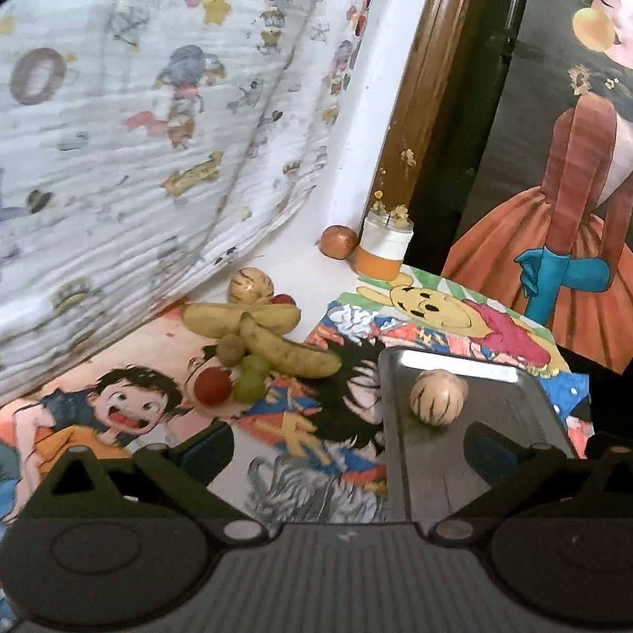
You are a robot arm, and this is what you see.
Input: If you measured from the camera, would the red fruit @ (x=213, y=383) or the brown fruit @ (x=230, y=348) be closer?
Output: The red fruit
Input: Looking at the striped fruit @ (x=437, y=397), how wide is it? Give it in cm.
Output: Roughly 4.9 cm
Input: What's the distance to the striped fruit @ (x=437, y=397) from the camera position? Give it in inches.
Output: Roughly 11.9 in
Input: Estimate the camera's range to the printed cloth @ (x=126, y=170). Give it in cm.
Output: Roughly 19.4 cm
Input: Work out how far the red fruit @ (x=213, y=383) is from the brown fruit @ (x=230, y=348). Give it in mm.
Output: Roughly 55 mm
